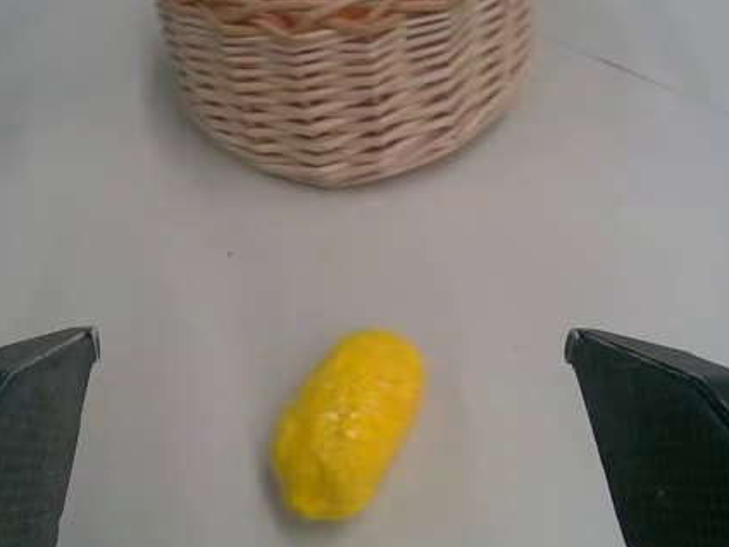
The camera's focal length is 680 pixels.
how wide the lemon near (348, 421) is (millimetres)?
roughly 41 mm
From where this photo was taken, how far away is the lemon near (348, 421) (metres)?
It's 0.231 m away.
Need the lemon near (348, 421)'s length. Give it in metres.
That's around 0.075 m.
